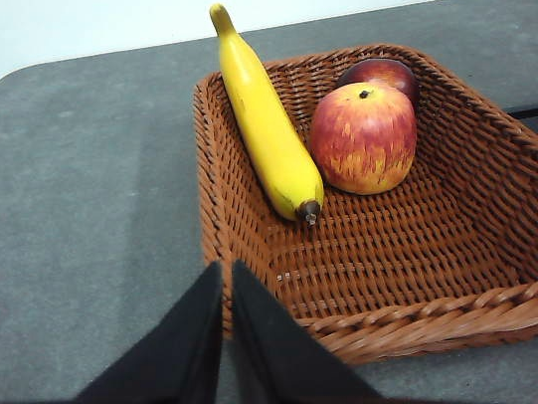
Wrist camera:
What's the distance from my viewpoint to the red apple at pixel (x=362, y=137) in millimeters?
Answer: Looks like 281 millimetres.
I need the actual distance from the yellow banana at pixel (x=268, y=130) to the darker red fruit at pixel (x=381, y=74), not the on-screen one. Use millimeters.
Answer: The distance is about 94 millimetres.
Give your best guess for how wide the red apple at pixel (x=362, y=137) is. Use millimeters.
Answer: roughly 68 millimetres
Between the wicker basket at pixel (x=458, y=304) and the red apple at pixel (x=362, y=137), how far is it in millimeters?
Answer: About 127 millimetres.
